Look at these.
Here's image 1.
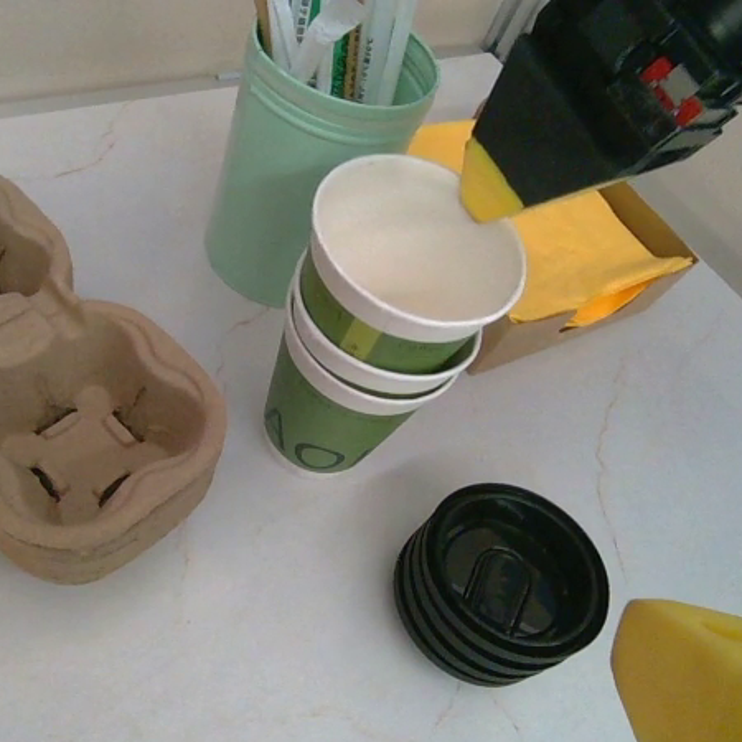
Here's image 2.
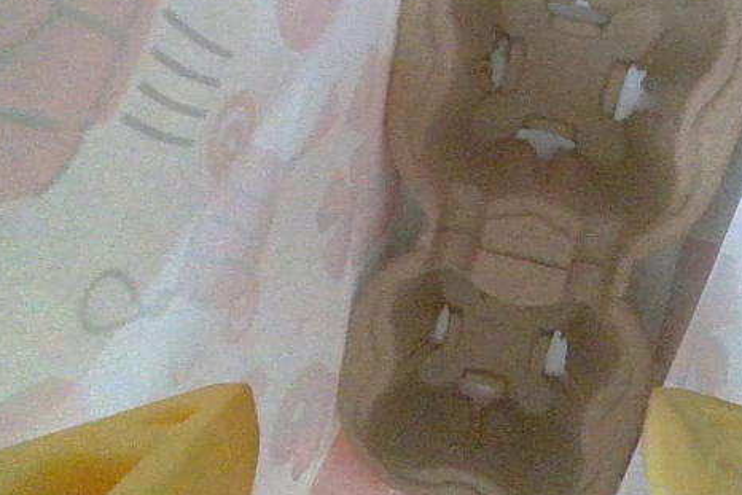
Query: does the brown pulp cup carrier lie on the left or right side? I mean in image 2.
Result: Right
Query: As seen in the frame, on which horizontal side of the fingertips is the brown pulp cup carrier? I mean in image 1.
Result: Left
